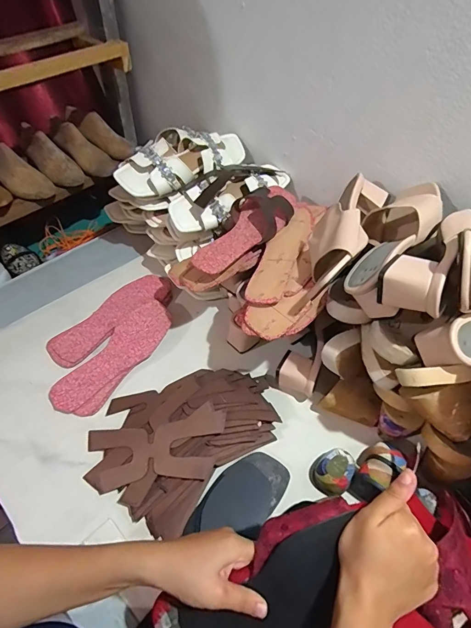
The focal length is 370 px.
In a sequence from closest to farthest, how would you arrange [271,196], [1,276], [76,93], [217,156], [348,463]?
1. [348,463]
2. [271,196]
3. [217,156]
4. [1,276]
5. [76,93]

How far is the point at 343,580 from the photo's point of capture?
29.6 centimetres

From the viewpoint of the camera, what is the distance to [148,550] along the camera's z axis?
33.0 centimetres

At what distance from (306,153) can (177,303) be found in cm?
38.3

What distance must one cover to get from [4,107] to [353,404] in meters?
1.019

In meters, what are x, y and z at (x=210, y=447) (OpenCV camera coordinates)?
(-0.036, 0.193, 0.530)

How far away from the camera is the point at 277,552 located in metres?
0.330

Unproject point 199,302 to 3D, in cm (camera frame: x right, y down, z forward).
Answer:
(-7.4, -2.4, 73.8)

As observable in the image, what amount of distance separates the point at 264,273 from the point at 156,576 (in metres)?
0.392

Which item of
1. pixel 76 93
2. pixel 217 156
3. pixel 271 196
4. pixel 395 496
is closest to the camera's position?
pixel 395 496

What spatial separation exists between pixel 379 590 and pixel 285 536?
3.27 inches

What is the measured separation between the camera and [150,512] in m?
0.497

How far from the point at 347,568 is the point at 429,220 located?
1.317 ft

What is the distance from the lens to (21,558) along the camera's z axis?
327mm

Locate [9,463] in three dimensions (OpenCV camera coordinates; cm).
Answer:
(-33.2, 22.0, 53.9)

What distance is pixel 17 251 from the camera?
93.9 centimetres

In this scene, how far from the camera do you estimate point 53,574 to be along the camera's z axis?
31.7cm

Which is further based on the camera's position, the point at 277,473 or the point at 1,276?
the point at 1,276

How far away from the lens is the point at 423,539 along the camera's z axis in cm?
29.4

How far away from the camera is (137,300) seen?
72.4cm

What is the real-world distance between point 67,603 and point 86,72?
1.039 metres

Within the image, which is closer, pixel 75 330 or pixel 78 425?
pixel 78 425
